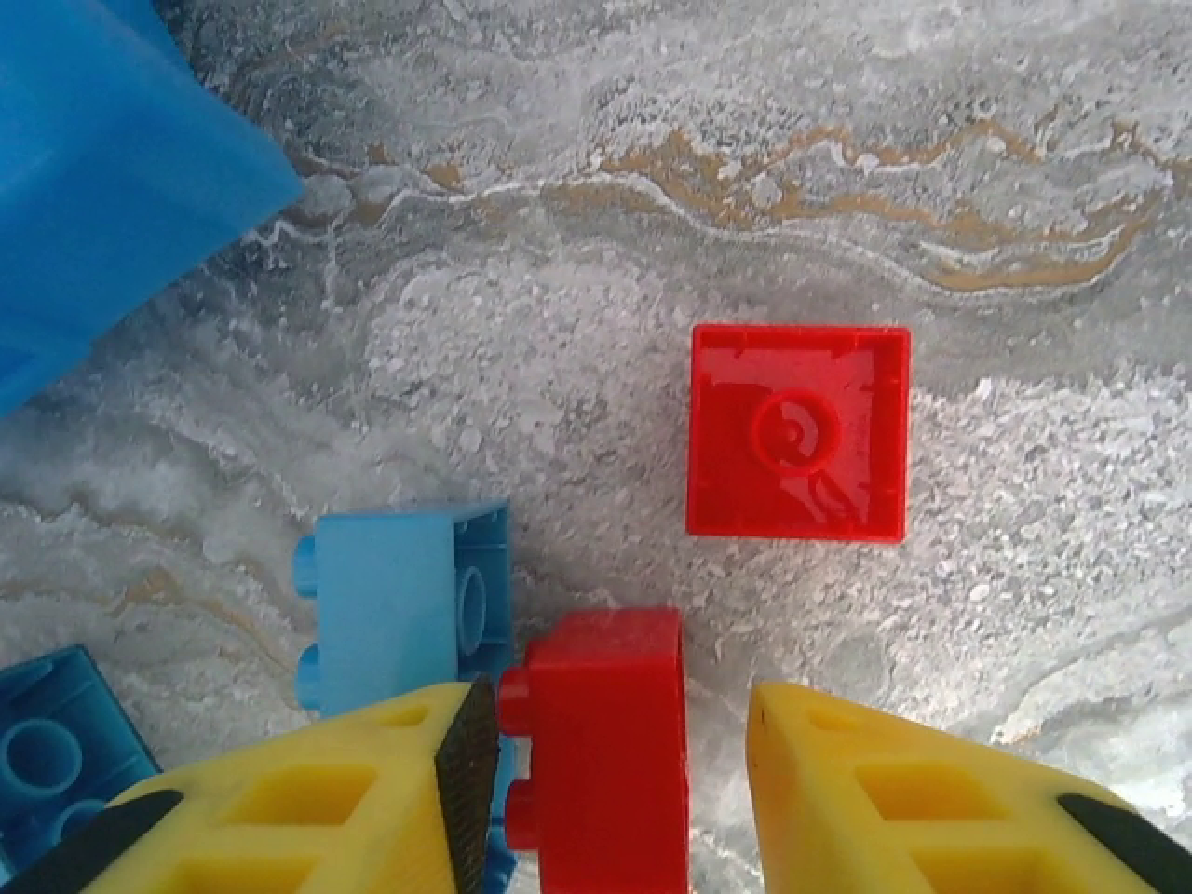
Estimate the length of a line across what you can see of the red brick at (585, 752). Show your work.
Real size ≈ 2.0 cm
Edge pixels: (529, 755), (685, 749)
Size in the image = √((685 - 529)² + (755 - 749)²) = 156 px
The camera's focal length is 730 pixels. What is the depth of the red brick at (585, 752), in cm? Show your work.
Distance from the camera = focal length · real size / size in the image = 730 · 2.0 / 156 = 9.4 cm
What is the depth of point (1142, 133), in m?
0.116
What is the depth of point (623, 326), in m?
0.124
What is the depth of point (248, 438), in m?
0.131
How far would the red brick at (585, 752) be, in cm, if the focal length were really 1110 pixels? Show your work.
Distance from the camera = focal length · real size / size in the image = 1110 · 2.0 / 156 = 14.2 cm
